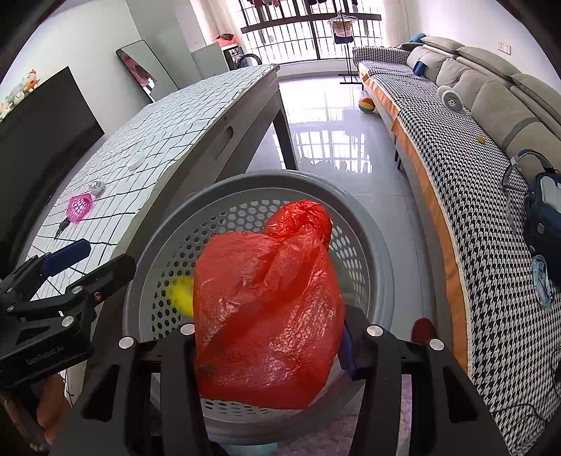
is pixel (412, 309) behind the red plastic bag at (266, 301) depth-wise Yes
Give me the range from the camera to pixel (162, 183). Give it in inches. 9.5 inches from the camera.
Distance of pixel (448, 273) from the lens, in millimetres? Looks like 458 millimetres.
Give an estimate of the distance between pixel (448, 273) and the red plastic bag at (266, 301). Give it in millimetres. Around 606 millimetres.
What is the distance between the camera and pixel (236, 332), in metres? I'd say 0.075 metres.
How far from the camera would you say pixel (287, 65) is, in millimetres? 2696 millimetres or so.
